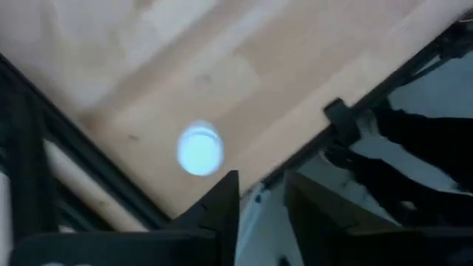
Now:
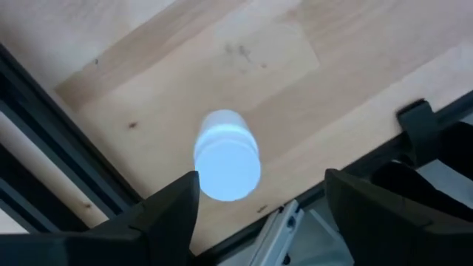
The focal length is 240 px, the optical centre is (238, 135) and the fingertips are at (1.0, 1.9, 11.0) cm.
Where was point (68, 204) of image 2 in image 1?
[89, 204]
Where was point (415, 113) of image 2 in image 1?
[336, 108]
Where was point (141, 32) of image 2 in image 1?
[136, 72]
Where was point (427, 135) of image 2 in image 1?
[349, 124]
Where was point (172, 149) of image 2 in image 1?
[163, 153]
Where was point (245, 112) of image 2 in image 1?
[214, 120]
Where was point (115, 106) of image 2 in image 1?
[120, 126]
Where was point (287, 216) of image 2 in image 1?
[254, 194]
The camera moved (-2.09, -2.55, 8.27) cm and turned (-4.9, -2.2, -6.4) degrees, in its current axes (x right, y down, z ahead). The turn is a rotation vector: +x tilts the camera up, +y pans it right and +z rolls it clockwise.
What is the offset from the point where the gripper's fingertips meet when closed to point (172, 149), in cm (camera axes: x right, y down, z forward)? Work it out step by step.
Same point in image 1: (163, 153)
Lens distortion: small
With the camera's turn undone = (163, 153) rotated by (4.9, 2.2, 6.4) degrees = (173, 125)
Parallax in y = 125 - 149 = -24 px
Pixels from centre = 125 - 135 = -10 px
Depth = (focal length * move down - pixels from centre * move ahead) / parallax = (240 * (-2.55) - (-10) * 8.27) / (-24) = (-612 - (-82.7)) / (-24) = -529.3 / (-24) = 22.1 cm
Right of the camera = (x - centre x) * depth / focal length = (172 - 238) * 22.1 / 240 = -6.1 cm
Down from the camera = (y - centre y) * depth / focal length = (149 - 135) * 22.1 / 240 = 1.3 cm
From the fingertips = (right, down, depth) - fingertips = (-6.1, 1.3, 22.1) - (1.0, 1.9, 11.0) = (-7.1, -0.6, 11.1) cm
Between the fingers? no
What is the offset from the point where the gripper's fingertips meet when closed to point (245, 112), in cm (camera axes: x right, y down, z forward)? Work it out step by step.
Same point in image 1: (214, 120)
Lens distortion: small
With the camera's turn undone = (214, 120) rotated by (4.9, 2.2, 6.4) degrees = (226, 97)
Parallax in x = 226 - 245 = -19 px
Pixels from centre = 226 - 238 = -12 px
Depth = (focal length * move right - pixels from centre * move ahead) / parallax = (240 * (-2.09) - (-12) * 8.27) / (-19) = (-501.6 - (-99.24)) / (-19) = -402.36 / (-19) = 21.2 cm
Right of the camera = (x - centre x) * depth / focal length = (245 - 238) * 21.2 / 240 = 0.6 cm
Down from the camera = (y - centre y) * depth / focal length = (112 - 135) * 21.2 / 240 = -2.0 cm
From the fingertips = (right, down, depth) - fingertips = (0.6, -2.0, 21.2) - (1.0, 1.9, 11.0) = (-0.4, -3.9, 10.2) cm
Between the fingers? no
